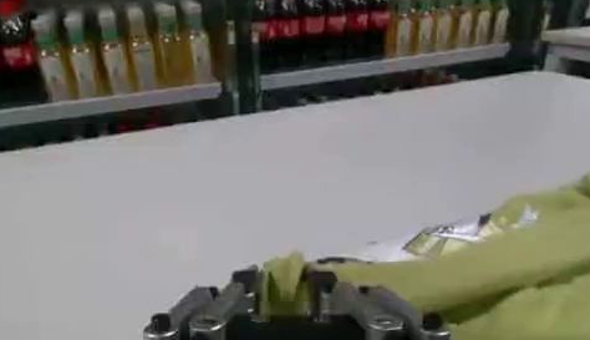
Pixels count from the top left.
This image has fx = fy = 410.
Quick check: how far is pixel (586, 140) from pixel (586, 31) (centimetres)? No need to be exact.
98 centimetres

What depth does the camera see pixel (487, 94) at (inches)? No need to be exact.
28 inches

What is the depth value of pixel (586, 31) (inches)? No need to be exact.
51 inches

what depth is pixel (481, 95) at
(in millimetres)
715 millimetres

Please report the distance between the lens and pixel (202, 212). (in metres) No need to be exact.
0.38 metres

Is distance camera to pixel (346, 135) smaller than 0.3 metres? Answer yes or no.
no

